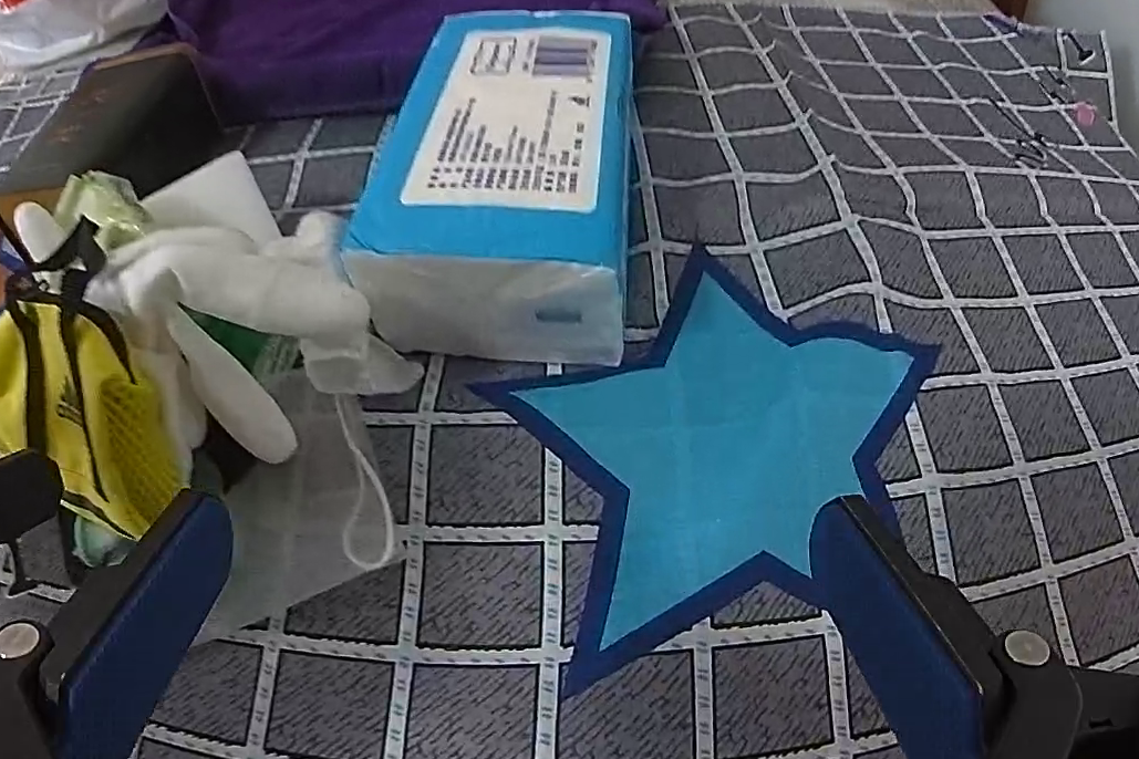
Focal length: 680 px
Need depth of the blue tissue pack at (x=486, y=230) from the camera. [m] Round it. 0.21
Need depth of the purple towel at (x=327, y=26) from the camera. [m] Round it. 0.41
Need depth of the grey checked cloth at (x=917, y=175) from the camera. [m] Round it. 0.28
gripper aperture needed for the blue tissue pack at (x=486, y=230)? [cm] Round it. 9
